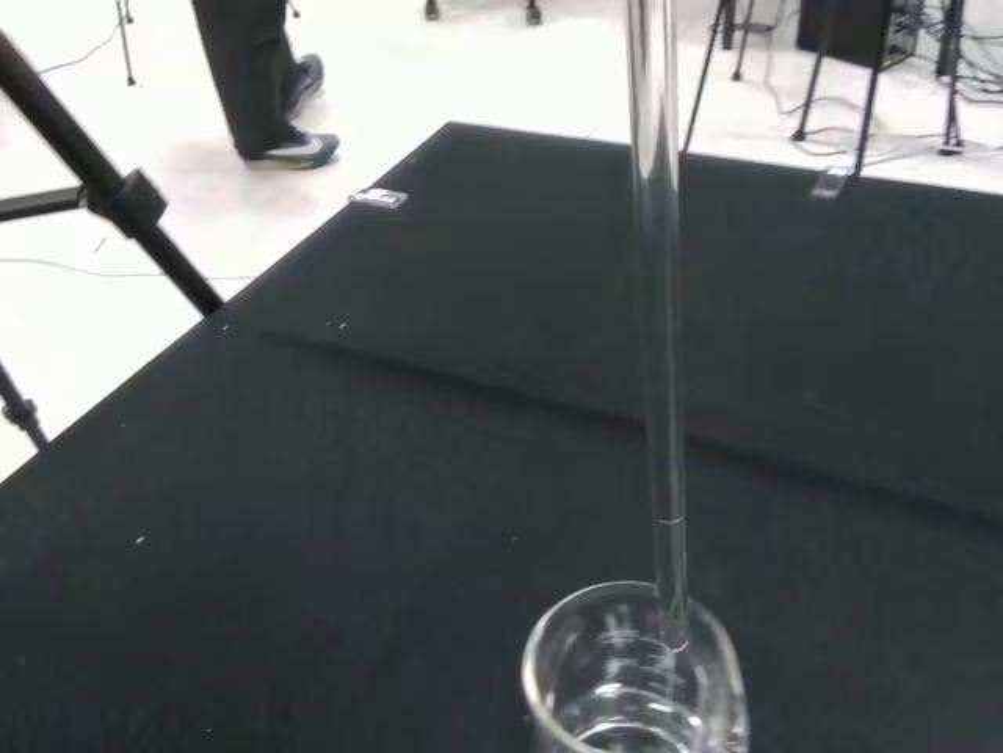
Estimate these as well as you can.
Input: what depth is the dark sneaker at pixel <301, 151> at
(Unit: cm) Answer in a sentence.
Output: Along the camera's viewing axis, the dark sneaker at pixel <301, 151> is 246.6 centimetres out.
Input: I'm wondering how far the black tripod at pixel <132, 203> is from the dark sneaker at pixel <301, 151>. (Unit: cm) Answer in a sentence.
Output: The 3D distance between the dark sneaker at pixel <301, 151> and the black tripod at pixel <132, 203> comes to 190.0 centimetres.
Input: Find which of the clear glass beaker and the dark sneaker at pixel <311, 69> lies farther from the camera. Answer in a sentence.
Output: Of the clear glass beaker and the dark sneaker at pixel <311, 69>, the camera is farther from the dark sneaker.
